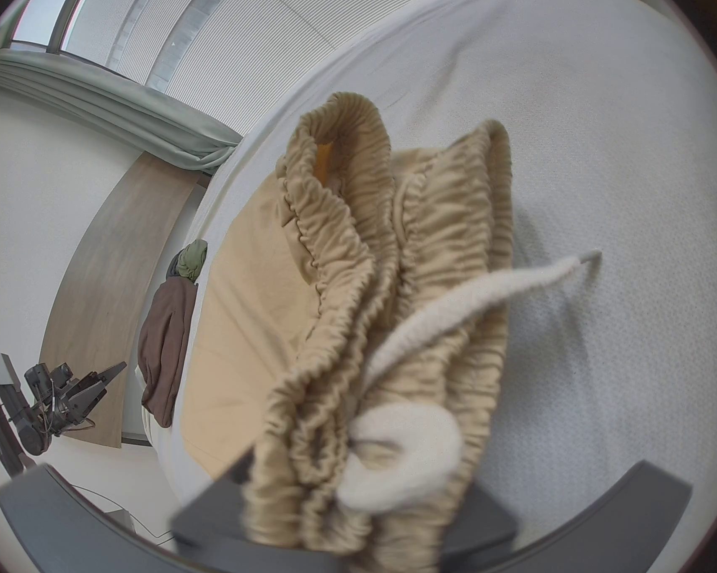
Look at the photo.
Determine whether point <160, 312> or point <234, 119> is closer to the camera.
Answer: point <160, 312>
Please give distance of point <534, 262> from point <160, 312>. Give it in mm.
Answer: 627
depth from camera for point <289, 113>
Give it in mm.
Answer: 408
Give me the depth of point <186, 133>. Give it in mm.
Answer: 803
